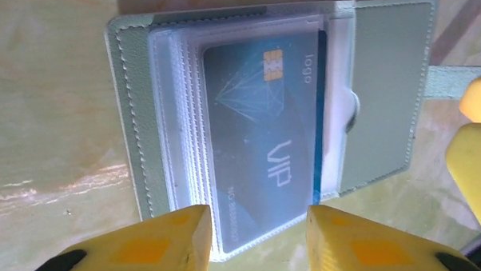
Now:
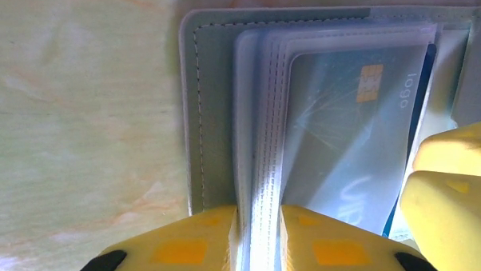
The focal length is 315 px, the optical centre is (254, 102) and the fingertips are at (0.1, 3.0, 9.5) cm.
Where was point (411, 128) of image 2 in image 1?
[319, 99]
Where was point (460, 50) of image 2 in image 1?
[349, 34]
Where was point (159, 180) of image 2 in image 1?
[111, 147]
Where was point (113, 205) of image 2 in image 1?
[73, 168]
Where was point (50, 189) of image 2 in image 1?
[17, 155]
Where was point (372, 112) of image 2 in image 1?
[281, 88]
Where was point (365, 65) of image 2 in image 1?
[266, 51]
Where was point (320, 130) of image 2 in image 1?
[238, 105]
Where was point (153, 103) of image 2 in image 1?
[102, 81]
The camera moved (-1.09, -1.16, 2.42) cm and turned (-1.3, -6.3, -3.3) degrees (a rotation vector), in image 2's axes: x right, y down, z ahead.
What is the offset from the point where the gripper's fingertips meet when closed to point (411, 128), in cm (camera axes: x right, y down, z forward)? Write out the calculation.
In image 1: (319, 99)
Lens distortion: small
Without the rotation = (319, 99) rotated by (1.3, 6.3, 3.3) degrees = (356, 97)
Disparity in x = 356 - 411 = -55 px
Pixels from centre = 356 - 254 = 102 px
Depth = (focal length * move right - pixels from centre * move ahead) / disparity = (315 * (-1.09) - 102 * 2.42) / (-55) = (-343.35 - 246.84) / (-55) = -590.19 / (-55) = 10.7 cm
Right of the camera = (x - centre x) * depth / focal length = (411 - 254) * 10.7 / 315 = 5.3 cm
Down from the camera = (y - centre y) * depth / focal length = (128 - 102) * 10.7 / 315 = 0.9 cm
Offset = (right, down, depth) - fingertips = (5.3, 0.9, 10.7) - (0.1, 3.0, 9.5) = (5.2, -2.1, 1.2) cm
Is that point where the fingertips would close? no
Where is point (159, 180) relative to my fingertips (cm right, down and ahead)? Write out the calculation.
In image 1: (111, 147)
Lens distortion: small
Without the rotation = (111, 147) rotated by (1.3, 6.3, 3.3) degrees = (149, 131)
Disparity in y = 131 - 180 = -49 px
Pixels from centre = 131 - 102 = 29 px
Depth = (focal length * move down - pixels from centre * move ahead) / disparity = (315 * (-1.16) - 29 * 2.42) / (-49) = (-365.4 - 70.18) / (-49) = -435.58 / (-49) = 8.9 cm
Right of the camera = (x - centre x) * depth / focal length = (159 - 254) * 8.9 / 315 = -2.7 cm
Down from the camera = (y - centre y) * depth / focal length = (180 - 102) * 8.9 / 315 = 2.2 cm
Offset = (right, down, depth) - fingertips = (-2.7, 2.2, 8.9) - (0.1, 3.0, 9.5) = (-2.8, -0.8, -0.6) cm
Is that point where the fingertips would close? maybe
